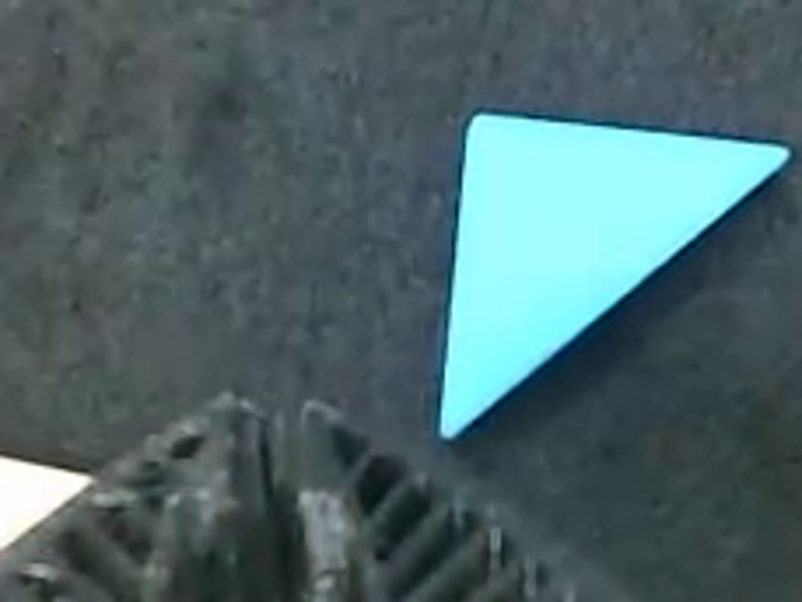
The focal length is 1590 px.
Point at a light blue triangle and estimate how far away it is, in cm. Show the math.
Pixel: (576, 250)
Edge pixels: (473, 117), (621, 299)
Span in the image = sqrt((621 - 473)^2 + (299 - 117)^2) = 235 px
Physical span: about 2.4 cm
Distance from the camera = focal length * physical span / span in the image = 1590 * 2.4 / 235 = 16.2 cm
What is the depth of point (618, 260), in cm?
16.5
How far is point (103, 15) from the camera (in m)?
0.175
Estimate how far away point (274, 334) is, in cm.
17.2
